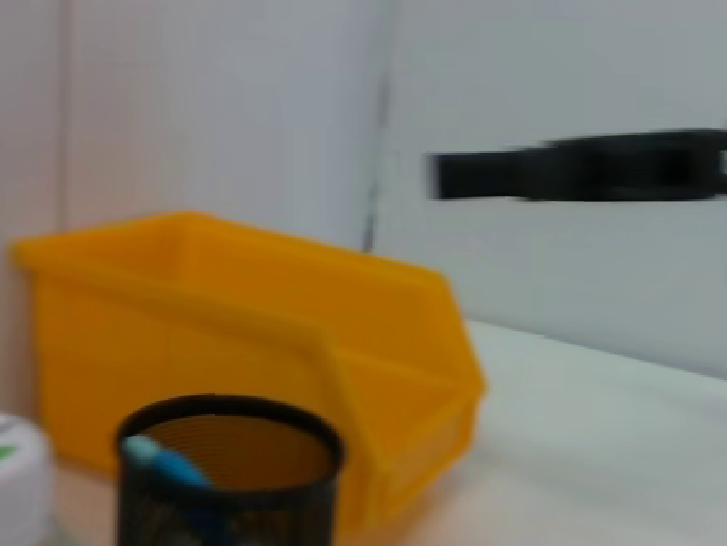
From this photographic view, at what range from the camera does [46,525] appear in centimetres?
18.3

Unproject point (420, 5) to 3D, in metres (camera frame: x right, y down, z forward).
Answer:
(0.049, -0.230, 0.876)

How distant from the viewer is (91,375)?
524 millimetres

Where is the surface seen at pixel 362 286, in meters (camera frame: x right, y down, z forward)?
(-0.001, 0.008, 0.581)

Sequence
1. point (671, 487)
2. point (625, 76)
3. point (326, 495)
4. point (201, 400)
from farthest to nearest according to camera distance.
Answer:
point (625, 76)
point (671, 487)
point (201, 400)
point (326, 495)

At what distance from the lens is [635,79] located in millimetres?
816

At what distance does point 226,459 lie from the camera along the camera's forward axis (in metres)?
0.399

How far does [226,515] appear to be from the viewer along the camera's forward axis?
1.075 feet

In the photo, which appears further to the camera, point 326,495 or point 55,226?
point 55,226

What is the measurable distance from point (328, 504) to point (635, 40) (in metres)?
0.580

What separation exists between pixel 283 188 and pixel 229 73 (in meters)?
0.127

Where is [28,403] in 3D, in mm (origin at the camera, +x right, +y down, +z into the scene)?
(-181, 71, 554)

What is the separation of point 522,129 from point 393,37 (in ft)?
0.460

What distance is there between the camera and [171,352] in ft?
1.612

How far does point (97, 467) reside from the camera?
1.779 ft

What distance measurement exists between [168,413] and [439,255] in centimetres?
55.8

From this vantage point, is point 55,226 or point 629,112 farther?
point 629,112

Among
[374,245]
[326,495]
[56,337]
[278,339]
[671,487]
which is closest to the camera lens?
[326,495]

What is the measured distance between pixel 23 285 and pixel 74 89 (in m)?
0.106

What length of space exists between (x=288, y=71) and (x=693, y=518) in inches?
16.39

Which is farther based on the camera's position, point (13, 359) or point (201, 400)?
point (13, 359)

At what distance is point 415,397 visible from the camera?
1.870 ft

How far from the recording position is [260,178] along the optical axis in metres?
0.737
